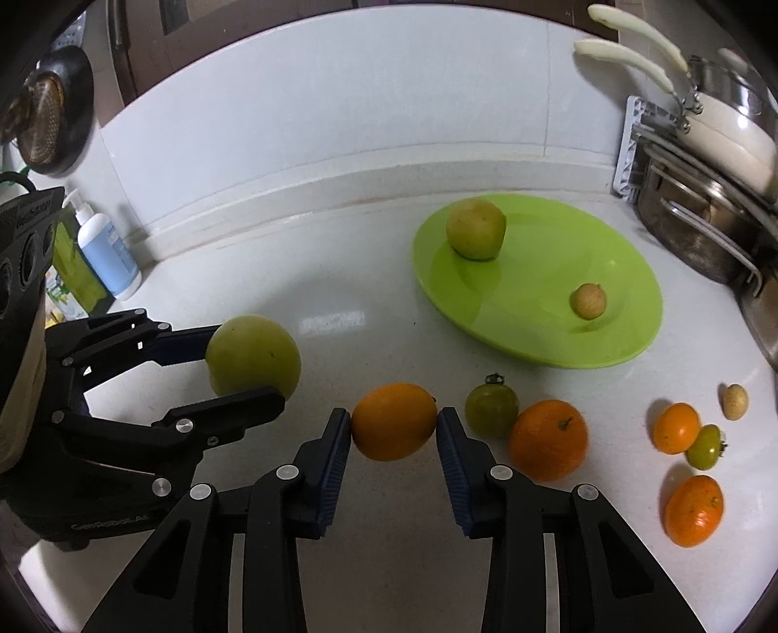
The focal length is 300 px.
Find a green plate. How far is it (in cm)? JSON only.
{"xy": [535, 335], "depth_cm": 17.6}
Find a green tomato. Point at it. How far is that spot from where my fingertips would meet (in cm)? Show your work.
Where the fingertips would meet: at (396, 416), depth ≈ 12.9 cm
Green tomato: at (491, 406), depth ≈ 14.0 cm
Forward = object depth - fingertip depth = 14.0 - 12.9 = 1.1 cm
Right of the fingertips ≈ 4.7 cm
Down from the fingertips ≈ 0.0 cm
Total distance = √(forward² + right² + down²) = √(1.1² + 4.7² + 0.0²) = 4.8 cm
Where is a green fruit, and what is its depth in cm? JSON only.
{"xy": [253, 352], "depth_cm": 12.2}
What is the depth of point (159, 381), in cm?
20.1
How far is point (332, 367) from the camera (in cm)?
19.4
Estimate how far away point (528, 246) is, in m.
0.250
